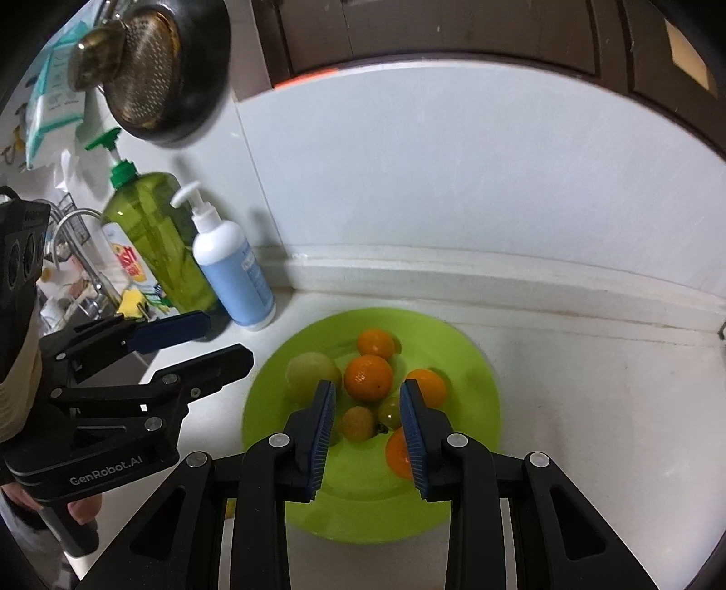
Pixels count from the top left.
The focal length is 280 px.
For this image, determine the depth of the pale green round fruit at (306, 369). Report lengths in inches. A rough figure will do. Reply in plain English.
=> From the viewpoint of this photo, the pale green round fruit at (306, 369) is 9 in away.
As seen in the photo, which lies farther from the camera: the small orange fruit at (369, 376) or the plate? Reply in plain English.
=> Of the small orange fruit at (369, 376) and the plate, the more remote from the camera is the small orange fruit.
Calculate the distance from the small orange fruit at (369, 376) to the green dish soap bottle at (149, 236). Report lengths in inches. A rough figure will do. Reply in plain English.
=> The green dish soap bottle at (149, 236) lies at a distance from the small orange fruit at (369, 376) of about 10 in.
